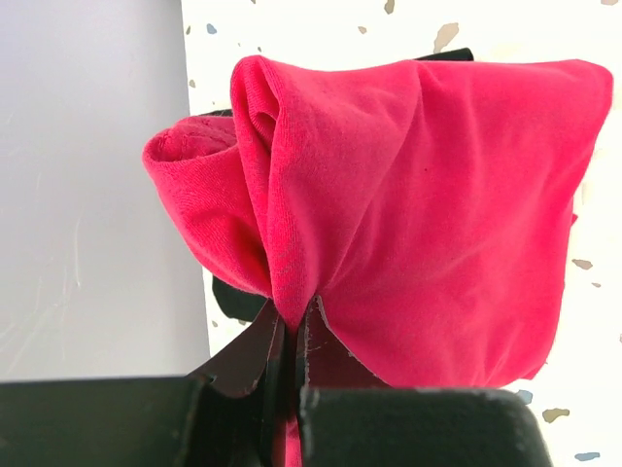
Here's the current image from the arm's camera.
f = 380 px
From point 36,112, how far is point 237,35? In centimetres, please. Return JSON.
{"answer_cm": 18.5}
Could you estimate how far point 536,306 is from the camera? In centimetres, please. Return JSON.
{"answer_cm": 23.3}
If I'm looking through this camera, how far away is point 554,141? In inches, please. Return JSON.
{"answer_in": 7.7}
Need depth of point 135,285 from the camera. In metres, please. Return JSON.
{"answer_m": 0.411}
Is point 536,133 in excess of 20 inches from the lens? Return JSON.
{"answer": false}
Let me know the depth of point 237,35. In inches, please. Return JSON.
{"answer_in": 13.9}
